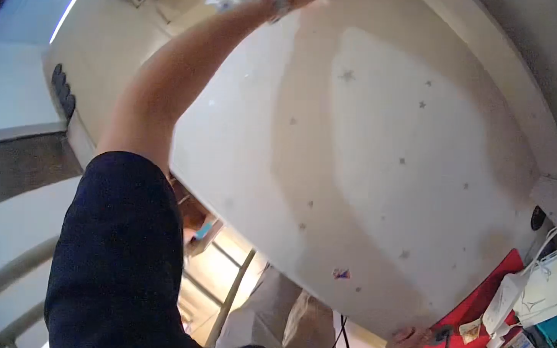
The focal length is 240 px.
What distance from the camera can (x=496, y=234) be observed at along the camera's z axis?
0.34 m

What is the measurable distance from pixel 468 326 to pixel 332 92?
673mm

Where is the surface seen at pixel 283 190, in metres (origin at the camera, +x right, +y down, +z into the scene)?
(0.008, 0.028, 0.397)

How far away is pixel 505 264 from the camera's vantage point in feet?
1.10

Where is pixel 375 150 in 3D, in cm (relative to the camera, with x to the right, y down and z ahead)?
(15.6, -4.0, 36.0)

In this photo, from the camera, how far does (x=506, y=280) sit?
1.010 feet

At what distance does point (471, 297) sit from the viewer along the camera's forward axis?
36.6 cm

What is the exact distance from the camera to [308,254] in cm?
41.0

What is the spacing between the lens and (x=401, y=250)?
15.10 inches

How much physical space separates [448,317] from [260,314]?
1.645 ft

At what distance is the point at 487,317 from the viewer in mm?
341

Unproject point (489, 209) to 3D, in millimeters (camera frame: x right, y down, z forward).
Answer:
(431, 65, 335)

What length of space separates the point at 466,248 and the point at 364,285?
0.24 metres

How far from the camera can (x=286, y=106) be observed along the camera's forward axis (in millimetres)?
372

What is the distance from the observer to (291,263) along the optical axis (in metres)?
0.42

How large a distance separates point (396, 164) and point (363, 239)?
146mm

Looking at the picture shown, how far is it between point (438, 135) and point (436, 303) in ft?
1.24

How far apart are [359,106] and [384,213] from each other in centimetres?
19.0
